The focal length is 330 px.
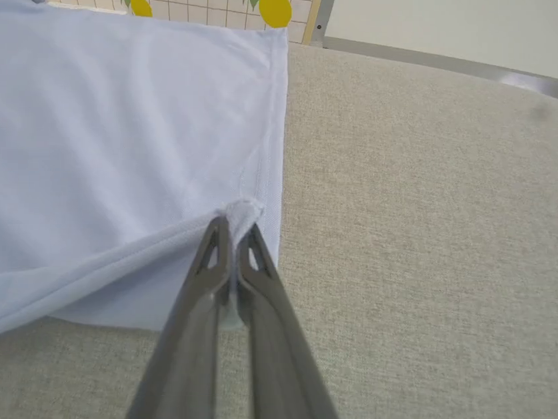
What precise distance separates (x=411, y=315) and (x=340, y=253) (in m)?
0.05

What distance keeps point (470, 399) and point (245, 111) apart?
216 millimetres

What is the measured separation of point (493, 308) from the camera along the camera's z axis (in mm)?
202

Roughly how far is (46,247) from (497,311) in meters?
0.24

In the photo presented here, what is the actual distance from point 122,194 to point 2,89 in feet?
0.46

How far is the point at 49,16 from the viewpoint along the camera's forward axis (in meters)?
0.28

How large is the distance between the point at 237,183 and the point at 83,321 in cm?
11.3

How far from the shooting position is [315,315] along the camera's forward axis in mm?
173

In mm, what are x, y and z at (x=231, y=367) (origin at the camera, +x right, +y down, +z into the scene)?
(-21, 70, 147)

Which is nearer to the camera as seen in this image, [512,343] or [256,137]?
[512,343]

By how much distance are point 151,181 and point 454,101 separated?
29.4cm

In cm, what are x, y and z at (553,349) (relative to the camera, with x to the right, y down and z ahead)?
(14.4, 7.4, 19.7)

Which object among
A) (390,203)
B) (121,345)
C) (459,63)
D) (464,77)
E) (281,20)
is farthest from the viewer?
(459,63)

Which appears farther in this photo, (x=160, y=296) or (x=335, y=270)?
(x=335, y=270)

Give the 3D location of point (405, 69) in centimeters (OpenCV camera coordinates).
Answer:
(13.1, -14.8, 36.6)

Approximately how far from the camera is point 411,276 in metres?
0.20

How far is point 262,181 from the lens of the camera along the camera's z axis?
0.675ft

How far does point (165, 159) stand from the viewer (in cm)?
20.0

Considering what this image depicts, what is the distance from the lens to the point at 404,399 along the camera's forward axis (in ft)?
0.54

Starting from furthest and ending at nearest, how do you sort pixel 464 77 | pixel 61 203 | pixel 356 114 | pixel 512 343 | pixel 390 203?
pixel 464 77, pixel 356 114, pixel 390 203, pixel 512 343, pixel 61 203

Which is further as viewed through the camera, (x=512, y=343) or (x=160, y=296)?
(x=512, y=343)

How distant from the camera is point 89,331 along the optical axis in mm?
143

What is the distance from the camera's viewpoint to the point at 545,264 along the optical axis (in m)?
0.23
